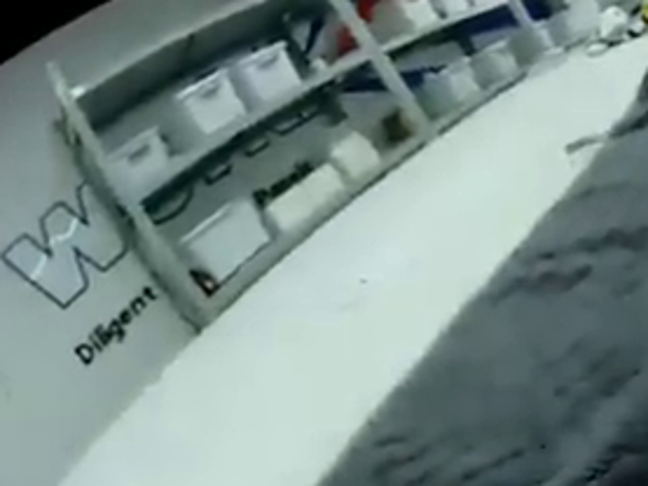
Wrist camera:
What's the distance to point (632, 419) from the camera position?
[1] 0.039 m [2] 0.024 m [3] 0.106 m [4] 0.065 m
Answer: 3
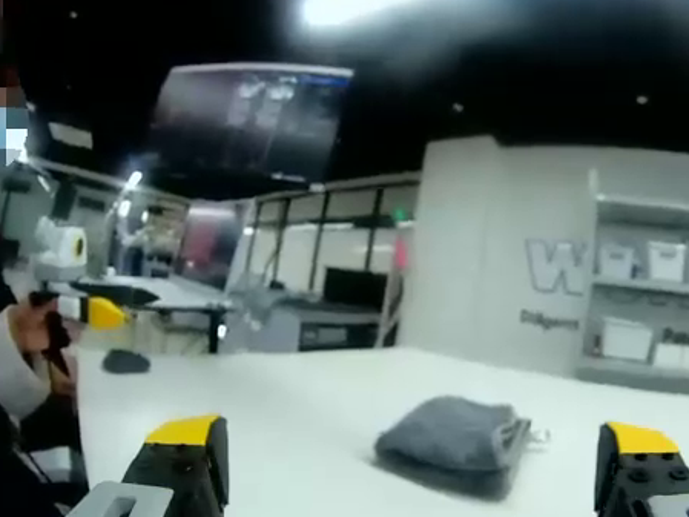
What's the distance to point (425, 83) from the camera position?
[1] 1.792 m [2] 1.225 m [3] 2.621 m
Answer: 3
